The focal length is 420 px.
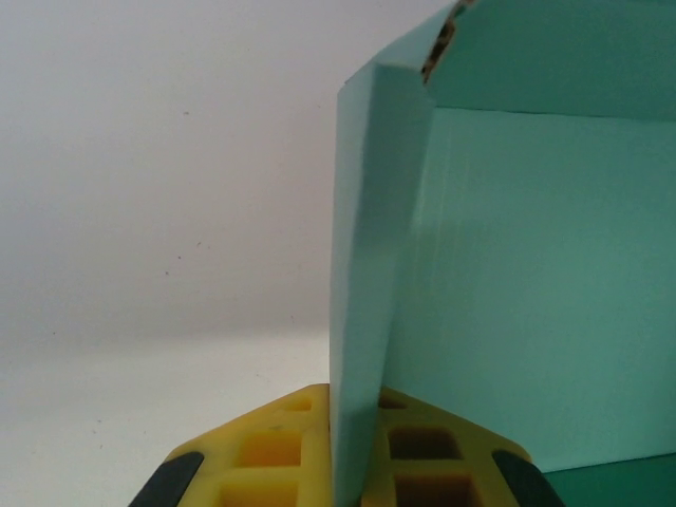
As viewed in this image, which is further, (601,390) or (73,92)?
(73,92)

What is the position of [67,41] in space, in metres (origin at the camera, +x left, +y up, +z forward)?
(0.134, 0.106, 0.205)

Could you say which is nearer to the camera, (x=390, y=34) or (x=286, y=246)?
(x=286, y=246)

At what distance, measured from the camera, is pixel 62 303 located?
17.8cm

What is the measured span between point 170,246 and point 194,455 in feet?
0.458

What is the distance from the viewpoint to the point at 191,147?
0.198 m

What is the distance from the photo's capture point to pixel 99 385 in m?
0.172

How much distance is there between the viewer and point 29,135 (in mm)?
194

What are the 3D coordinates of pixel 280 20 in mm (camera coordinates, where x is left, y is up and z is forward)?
(29, 123, 218)

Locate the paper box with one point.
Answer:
(528,264)

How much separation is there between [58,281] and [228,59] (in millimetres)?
133

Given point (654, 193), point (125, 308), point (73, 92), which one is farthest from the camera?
point (73, 92)

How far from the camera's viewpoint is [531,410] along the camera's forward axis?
0.437 ft

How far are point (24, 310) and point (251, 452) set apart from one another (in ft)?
0.527

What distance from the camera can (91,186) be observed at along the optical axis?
191 millimetres

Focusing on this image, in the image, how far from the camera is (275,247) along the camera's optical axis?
0.190 meters

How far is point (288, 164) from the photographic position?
7.87 inches
